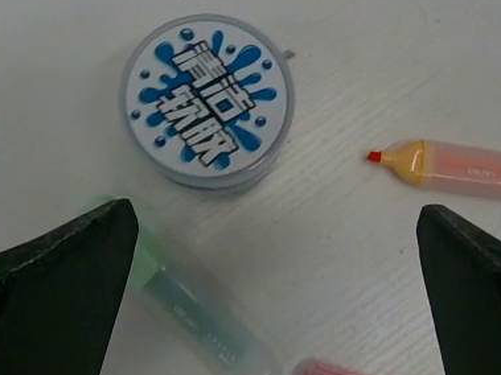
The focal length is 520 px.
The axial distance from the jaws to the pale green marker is 14 mm.
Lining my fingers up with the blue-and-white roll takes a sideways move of 26 mm left.
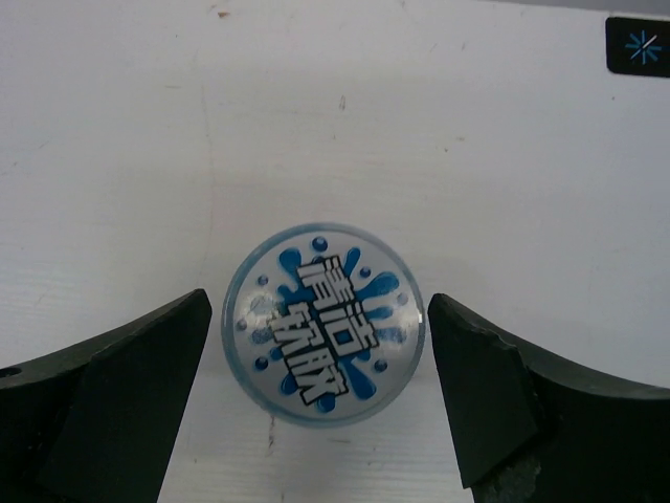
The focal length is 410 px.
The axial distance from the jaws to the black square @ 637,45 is 153 mm.
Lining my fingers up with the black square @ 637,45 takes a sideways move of 172 mm right.
